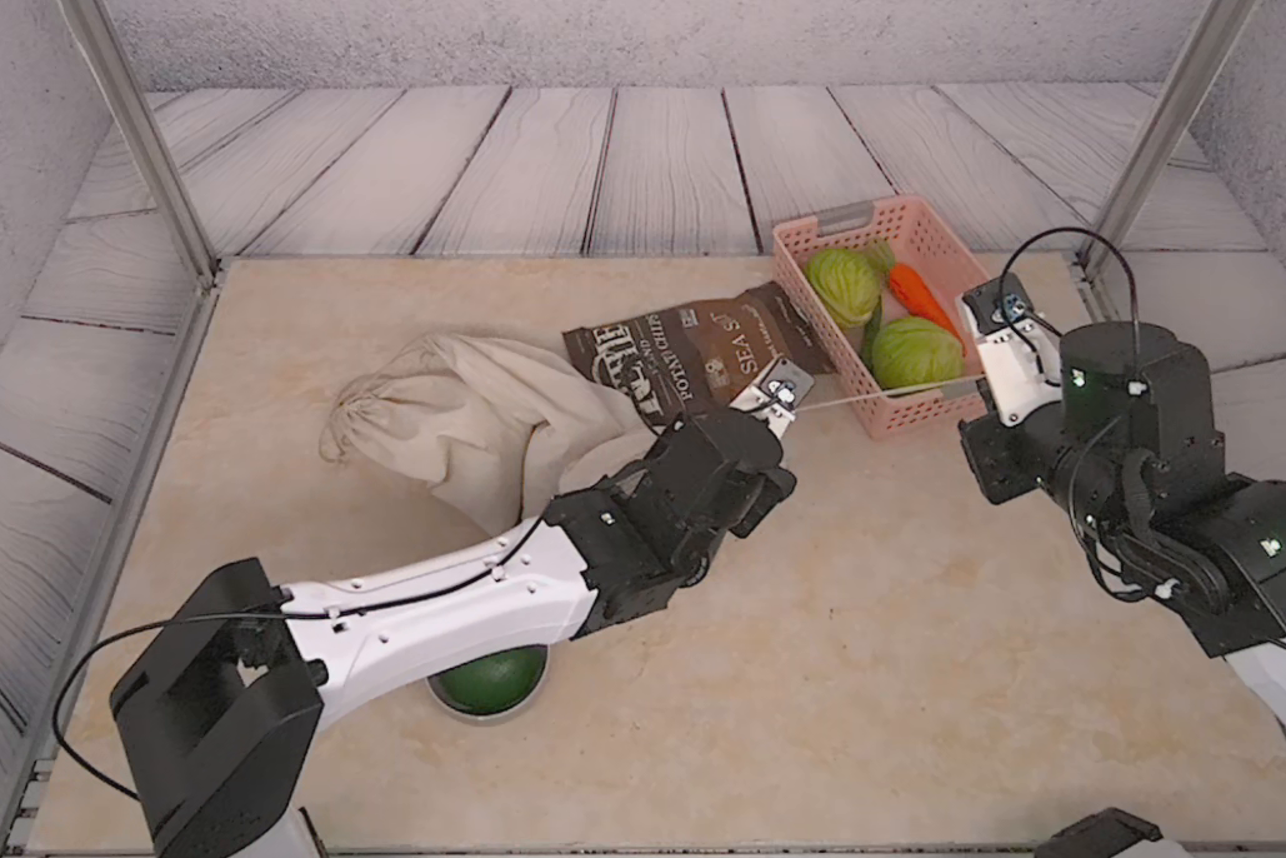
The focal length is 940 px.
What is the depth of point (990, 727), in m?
0.85
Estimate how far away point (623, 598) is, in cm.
57.8
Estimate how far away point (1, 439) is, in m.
0.86
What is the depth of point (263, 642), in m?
0.49
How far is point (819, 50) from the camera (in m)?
1.04
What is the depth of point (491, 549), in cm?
54.8
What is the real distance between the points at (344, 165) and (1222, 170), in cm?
100.3
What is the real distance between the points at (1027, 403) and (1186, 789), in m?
0.47
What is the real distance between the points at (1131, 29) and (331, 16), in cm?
86.7
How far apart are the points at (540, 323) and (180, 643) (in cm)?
74.7
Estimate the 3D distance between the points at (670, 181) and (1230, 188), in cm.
61.4
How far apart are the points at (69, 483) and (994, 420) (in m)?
0.88
